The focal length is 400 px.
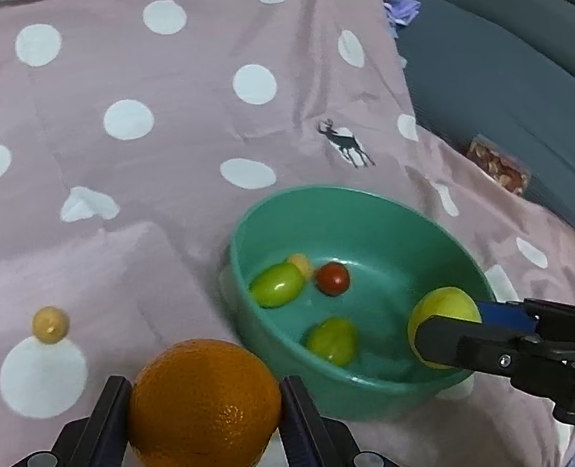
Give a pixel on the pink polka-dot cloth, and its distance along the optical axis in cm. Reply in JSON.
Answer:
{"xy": [80, 175], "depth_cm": 41.8}

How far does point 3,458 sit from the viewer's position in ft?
0.585

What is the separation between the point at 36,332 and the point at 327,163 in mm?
436

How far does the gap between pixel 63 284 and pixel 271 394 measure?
25.2cm

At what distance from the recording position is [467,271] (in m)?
0.320

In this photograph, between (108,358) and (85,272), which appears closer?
(108,358)

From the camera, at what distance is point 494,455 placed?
262 mm

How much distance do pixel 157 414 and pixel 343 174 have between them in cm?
50.2

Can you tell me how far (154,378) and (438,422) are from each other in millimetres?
264

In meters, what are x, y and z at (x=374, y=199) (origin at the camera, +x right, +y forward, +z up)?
(0.081, 0.367, 0.032)

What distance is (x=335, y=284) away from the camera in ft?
1.147

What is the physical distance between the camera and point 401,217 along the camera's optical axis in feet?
1.194

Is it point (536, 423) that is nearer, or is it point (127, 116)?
point (536, 423)

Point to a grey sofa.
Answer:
[538, 51]

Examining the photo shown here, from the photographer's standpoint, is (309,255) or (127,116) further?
(127,116)

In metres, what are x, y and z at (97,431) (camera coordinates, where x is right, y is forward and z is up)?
(-0.043, 0.077, -0.045)

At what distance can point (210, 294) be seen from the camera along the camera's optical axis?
0.298 metres

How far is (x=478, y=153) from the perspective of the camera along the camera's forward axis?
0.663 meters

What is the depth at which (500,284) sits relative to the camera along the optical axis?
0.455 meters
